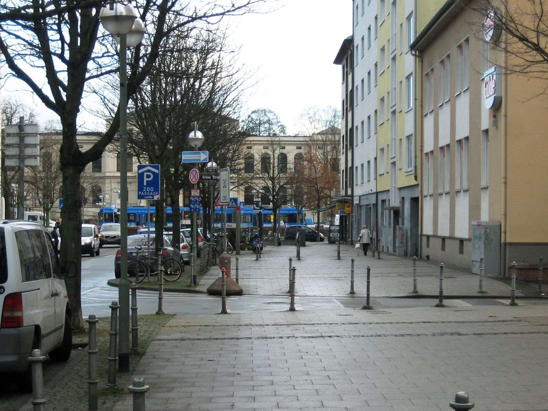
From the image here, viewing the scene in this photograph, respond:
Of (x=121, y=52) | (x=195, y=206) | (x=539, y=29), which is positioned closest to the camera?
(x=121, y=52)

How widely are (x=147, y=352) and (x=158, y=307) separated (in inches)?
184

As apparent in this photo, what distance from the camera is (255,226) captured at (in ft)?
212

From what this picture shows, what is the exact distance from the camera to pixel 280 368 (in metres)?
8.17

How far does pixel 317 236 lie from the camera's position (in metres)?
65.5

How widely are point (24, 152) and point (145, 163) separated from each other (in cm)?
1761

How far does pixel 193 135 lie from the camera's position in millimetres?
21922

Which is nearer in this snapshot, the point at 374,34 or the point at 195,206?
the point at 195,206

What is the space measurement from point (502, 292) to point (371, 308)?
489cm

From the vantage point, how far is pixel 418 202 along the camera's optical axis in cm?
3542

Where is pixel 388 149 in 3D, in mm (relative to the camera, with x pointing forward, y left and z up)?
(43740, -7191, 3511)

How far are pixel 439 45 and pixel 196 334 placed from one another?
23.4 metres

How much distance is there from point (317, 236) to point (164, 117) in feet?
141

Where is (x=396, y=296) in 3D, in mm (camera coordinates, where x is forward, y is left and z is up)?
(17672, -3136, -2311)

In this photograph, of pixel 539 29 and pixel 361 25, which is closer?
pixel 539 29

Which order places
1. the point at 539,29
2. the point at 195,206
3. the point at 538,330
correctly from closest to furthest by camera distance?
the point at 538,330, the point at 539,29, the point at 195,206

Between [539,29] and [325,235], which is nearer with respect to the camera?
[539,29]

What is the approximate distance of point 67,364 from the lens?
8736 millimetres

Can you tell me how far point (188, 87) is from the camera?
25431mm

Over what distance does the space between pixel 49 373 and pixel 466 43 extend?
22.8m

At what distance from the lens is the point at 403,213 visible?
38.1 m

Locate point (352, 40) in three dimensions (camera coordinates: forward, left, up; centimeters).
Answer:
(5979, -673, 1413)

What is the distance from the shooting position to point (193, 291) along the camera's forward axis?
1929 centimetres
